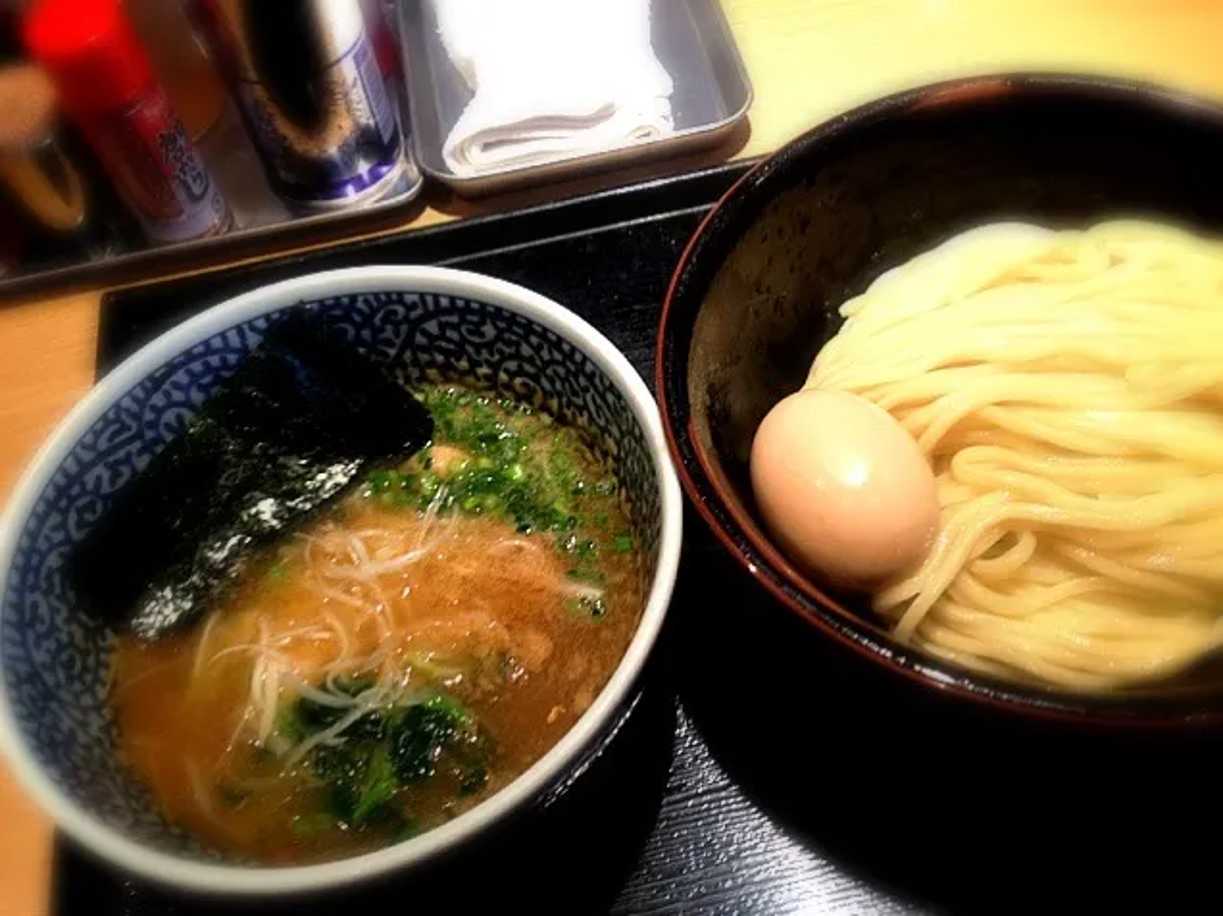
Q: Any idea how far the point at (20, 666) is from the nori seaweed sheet at (243, 476) (cm)? Tell me briefly.
A: Straight line: 7.2 cm.
Q: Give an estimate of the distance between the point at (452, 707) and the point at (483, 524). Report lengths in cm. Tell me briefly.
A: roughly 4.9 cm
Q: From the viewpoint of this shot, is the nori seaweed sheet at (243, 476) under 20 cm away? Reply YES or NO.
A: NO.
Q: Please tell me the depth of the point at (483, 524) as seen from the camera. Report lengths in cm. Tell me briefly.
A: The camera is 39.1 cm from the point at (483, 524).
Q: Give me the range from the camera to the point at (452, 707). Report lengths in cm. Tell me briefly.
A: Its depth is about 36.1 cm.
Q: Please report the distance between the lens and the point at (916, 491). Report lengths in cm. Tell me briefly.
A: I'd estimate 35.7 cm.
Q: Say whether the point at (20, 666) is located less than 20 cm from the camera that shot this. Reply YES or NO.
A: NO.
